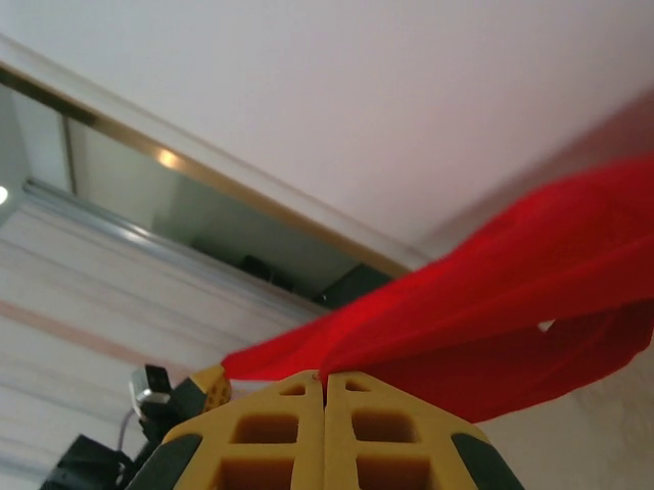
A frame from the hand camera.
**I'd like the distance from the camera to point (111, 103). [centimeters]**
69.6 centimeters

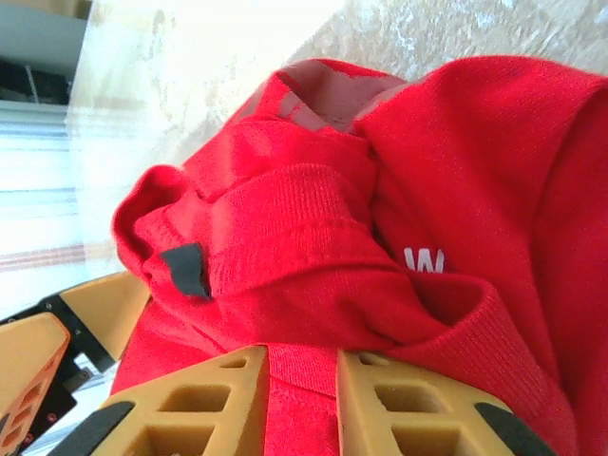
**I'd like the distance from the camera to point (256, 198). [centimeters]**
8.3 centimeters

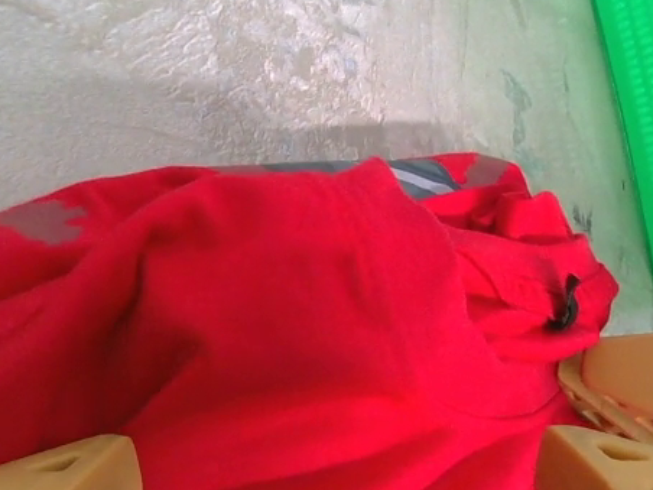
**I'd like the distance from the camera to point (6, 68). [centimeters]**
11.7 centimeters

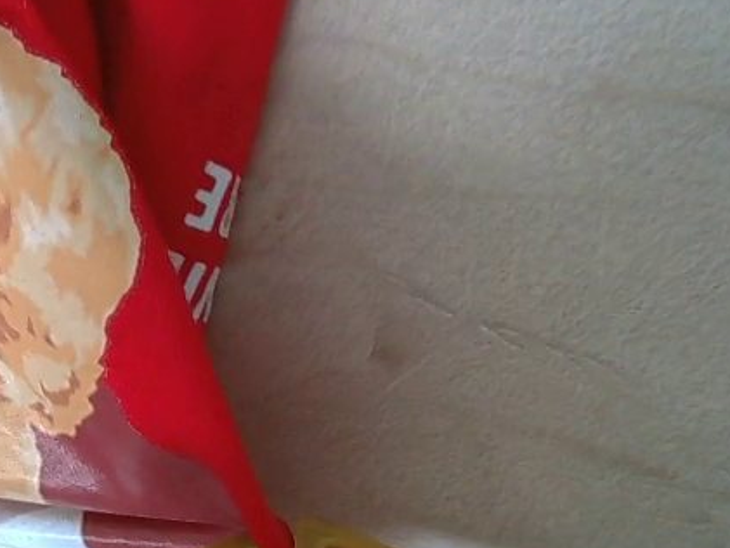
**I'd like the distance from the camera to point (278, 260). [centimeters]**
10.1 centimeters

